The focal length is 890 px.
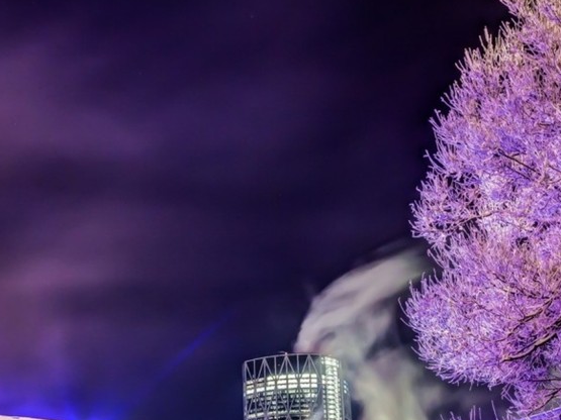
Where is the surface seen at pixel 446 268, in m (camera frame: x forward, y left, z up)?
(13.45, -2.52, -0.90)

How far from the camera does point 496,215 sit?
13098 mm

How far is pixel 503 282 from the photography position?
38.6 ft

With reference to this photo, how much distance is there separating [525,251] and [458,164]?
7.70ft

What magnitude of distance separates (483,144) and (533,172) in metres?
1.16

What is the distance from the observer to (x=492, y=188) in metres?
13.2

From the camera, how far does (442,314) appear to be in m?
13.2

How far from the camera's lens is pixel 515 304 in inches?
465

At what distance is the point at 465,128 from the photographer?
44.5 ft

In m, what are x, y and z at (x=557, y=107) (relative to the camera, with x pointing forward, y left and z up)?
(11.90, -3.65, 1.32)

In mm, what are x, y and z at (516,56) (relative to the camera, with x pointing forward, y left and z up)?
(13293, -3450, 2219)

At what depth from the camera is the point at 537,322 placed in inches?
461

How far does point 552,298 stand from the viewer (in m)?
11.2

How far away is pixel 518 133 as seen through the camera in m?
12.7
